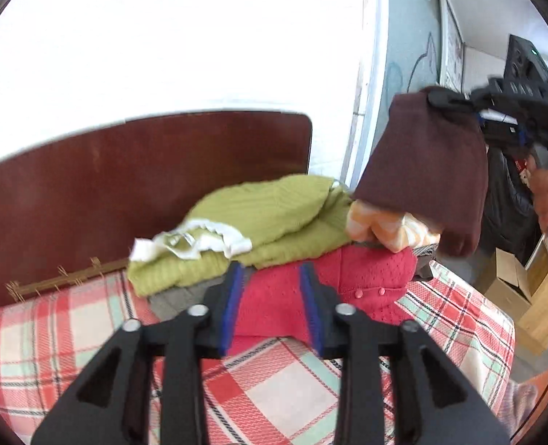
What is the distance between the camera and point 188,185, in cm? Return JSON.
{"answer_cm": 36.1}
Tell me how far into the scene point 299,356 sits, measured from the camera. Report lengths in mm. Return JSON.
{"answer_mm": 247}
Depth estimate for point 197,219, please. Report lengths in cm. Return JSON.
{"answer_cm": 31.6}
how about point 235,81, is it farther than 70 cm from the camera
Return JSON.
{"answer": false}
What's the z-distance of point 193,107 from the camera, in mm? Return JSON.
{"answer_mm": 304}
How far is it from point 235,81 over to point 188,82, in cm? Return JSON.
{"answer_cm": 8.6}
